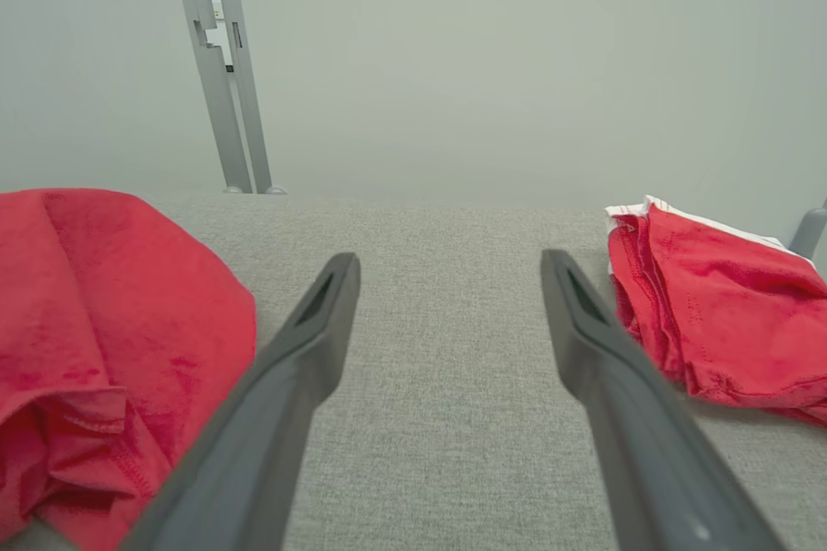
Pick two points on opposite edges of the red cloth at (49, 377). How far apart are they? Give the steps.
Physical size: about 15.4 cm
Endpoints: (49, 191), (49, 522)
Size in pixels = 522 - 191 = 331 px
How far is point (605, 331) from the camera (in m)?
0.082
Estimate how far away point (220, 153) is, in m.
0.766
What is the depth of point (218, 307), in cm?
24.6
